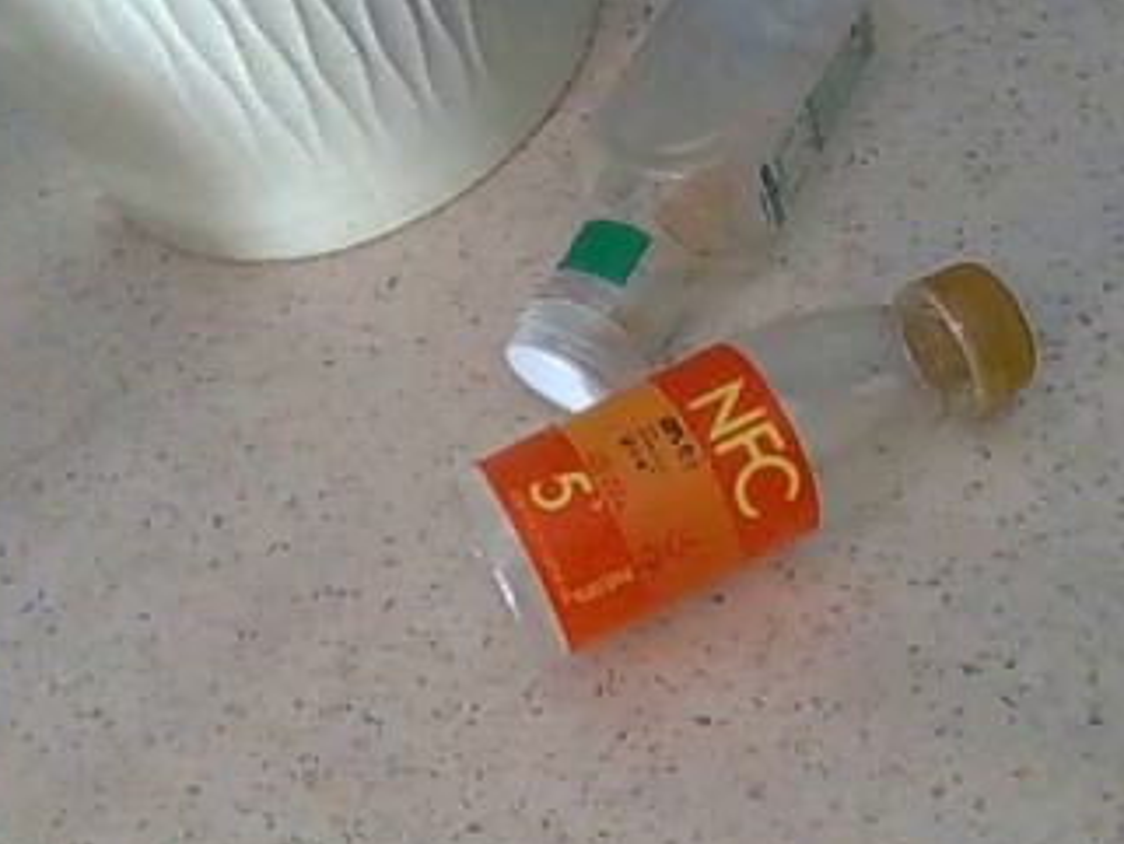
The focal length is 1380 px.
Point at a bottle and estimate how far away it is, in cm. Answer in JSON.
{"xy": [625, 509], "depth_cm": 34.7}
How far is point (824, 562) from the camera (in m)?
0.386
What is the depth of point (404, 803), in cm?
39.3
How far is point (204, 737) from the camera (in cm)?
42.5
